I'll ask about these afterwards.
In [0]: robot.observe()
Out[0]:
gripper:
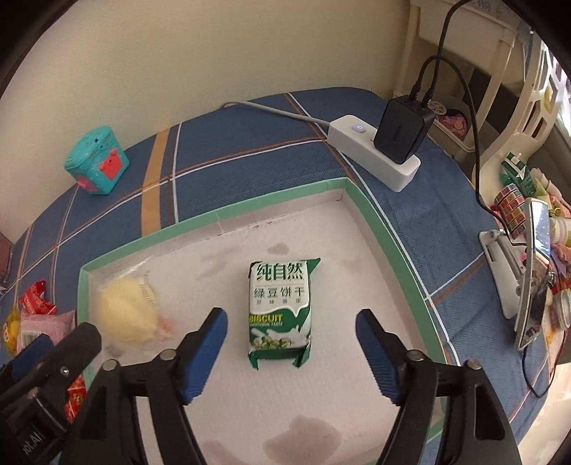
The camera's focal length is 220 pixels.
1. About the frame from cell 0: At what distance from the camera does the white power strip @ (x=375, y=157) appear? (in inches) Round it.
8
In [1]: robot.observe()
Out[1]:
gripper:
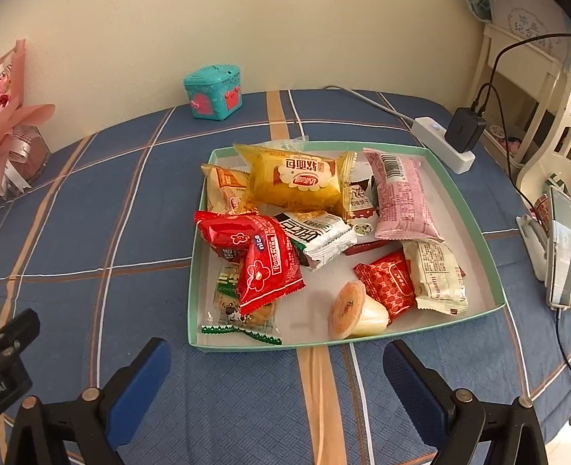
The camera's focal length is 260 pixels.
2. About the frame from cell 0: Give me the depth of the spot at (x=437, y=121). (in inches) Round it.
11
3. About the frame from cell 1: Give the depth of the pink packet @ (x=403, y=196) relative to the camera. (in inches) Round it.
8
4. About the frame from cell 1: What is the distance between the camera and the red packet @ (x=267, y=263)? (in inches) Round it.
7
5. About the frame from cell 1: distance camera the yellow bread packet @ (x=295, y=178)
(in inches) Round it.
8
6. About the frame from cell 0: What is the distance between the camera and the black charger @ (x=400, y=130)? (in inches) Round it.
7
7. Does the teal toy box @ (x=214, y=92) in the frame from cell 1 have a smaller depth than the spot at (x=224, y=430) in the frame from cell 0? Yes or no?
No.
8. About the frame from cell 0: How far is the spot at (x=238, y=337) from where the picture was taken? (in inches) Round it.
6
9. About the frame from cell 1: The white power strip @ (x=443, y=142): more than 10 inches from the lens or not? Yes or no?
Yes.
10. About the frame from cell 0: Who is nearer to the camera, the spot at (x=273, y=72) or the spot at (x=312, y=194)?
spot at (x=312, y=194)
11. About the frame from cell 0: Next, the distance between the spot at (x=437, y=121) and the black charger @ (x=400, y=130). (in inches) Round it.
10
